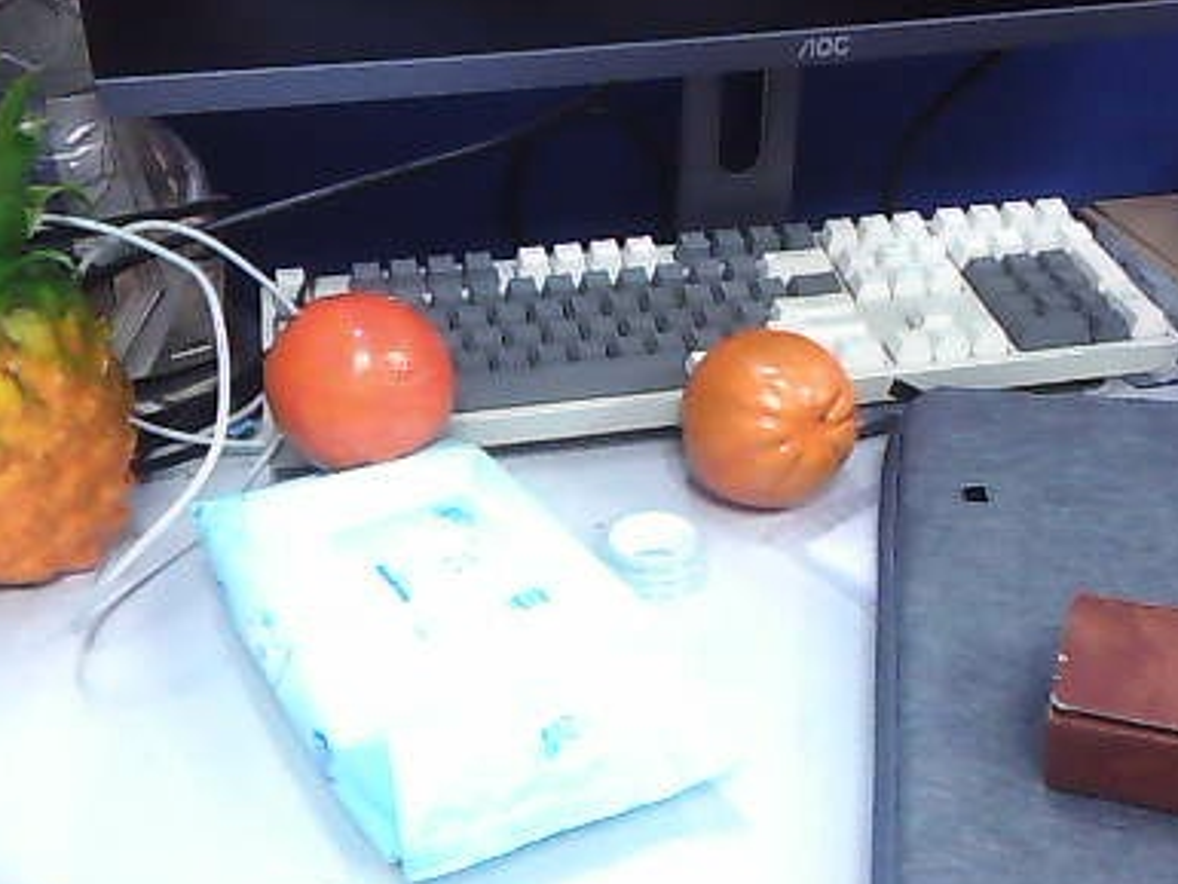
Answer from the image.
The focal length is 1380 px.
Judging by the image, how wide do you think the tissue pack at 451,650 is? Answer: 12.6 cm
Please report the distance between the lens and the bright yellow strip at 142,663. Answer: No bright yellow strip in view, so I can't say.
